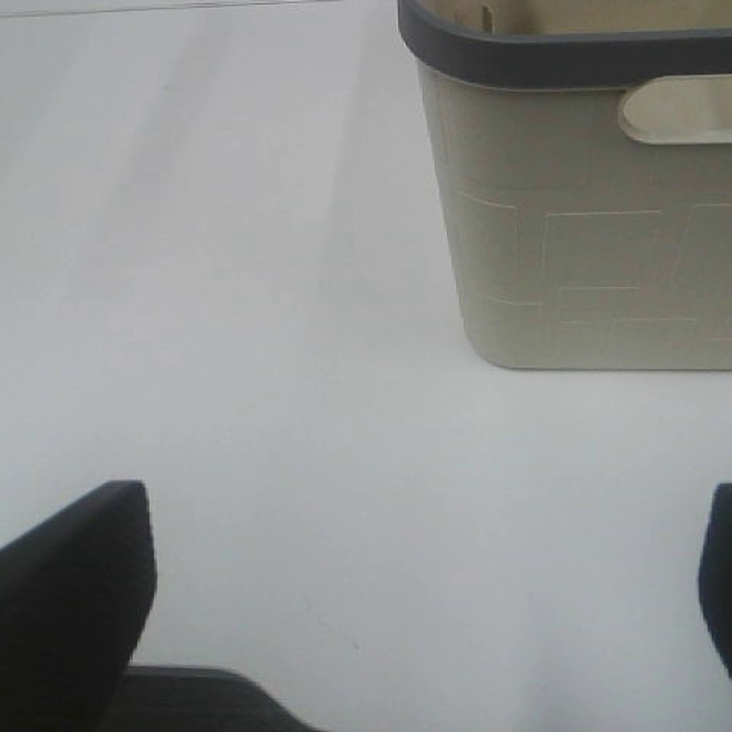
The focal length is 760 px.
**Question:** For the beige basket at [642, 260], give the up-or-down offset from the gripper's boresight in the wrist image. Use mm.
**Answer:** 2 up

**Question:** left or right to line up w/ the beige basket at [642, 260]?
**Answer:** right

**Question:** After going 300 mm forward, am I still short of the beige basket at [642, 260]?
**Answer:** nope

